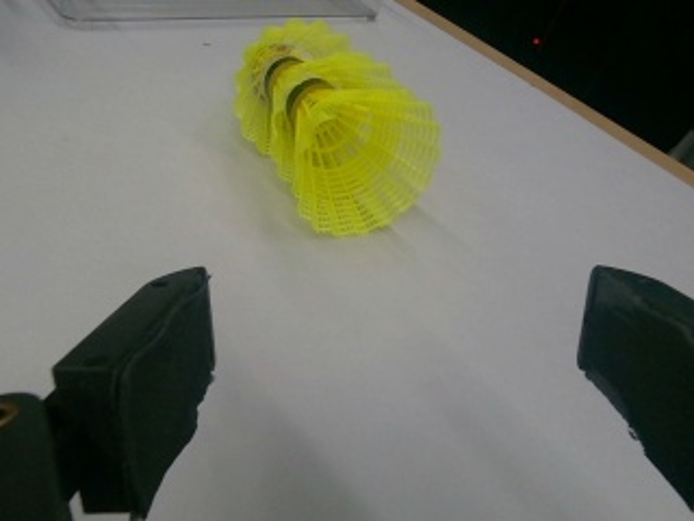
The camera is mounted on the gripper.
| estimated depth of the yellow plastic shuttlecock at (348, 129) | 22.2 cm |
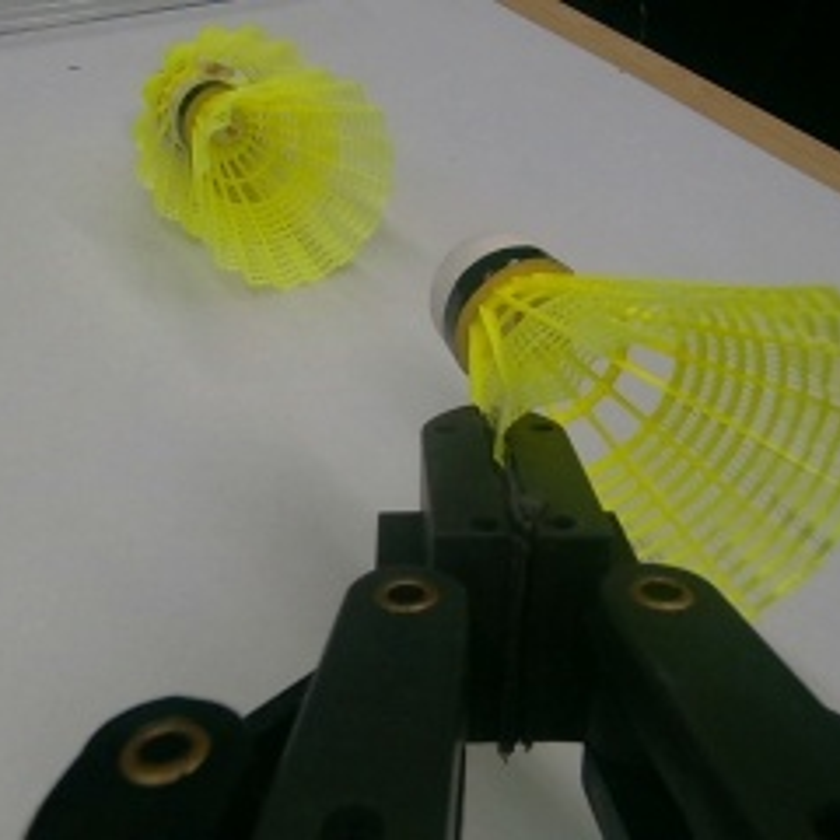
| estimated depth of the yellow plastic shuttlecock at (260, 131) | 25.2 cm |
